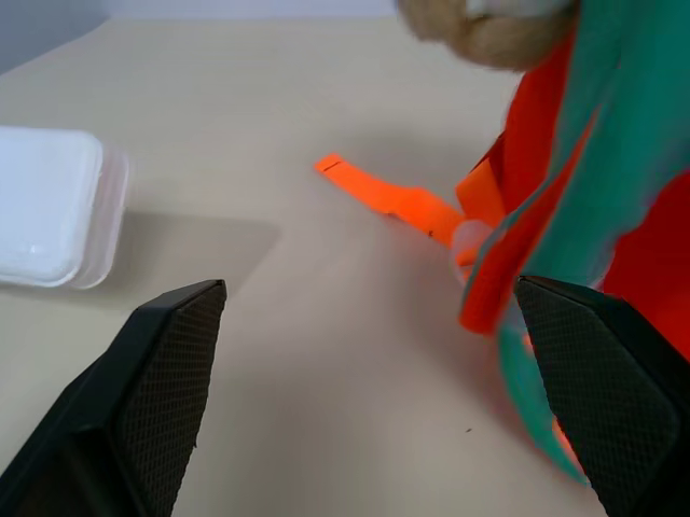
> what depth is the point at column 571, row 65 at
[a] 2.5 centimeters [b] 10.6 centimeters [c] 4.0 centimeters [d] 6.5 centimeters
b
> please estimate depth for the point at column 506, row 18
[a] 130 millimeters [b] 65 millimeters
a
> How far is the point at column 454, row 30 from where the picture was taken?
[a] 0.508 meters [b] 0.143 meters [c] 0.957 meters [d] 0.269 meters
b
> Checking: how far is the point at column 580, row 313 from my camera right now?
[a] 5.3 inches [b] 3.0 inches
b
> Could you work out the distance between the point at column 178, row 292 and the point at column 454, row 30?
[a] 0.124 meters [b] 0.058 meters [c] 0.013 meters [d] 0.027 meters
a
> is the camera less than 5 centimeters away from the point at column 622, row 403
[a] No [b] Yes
a
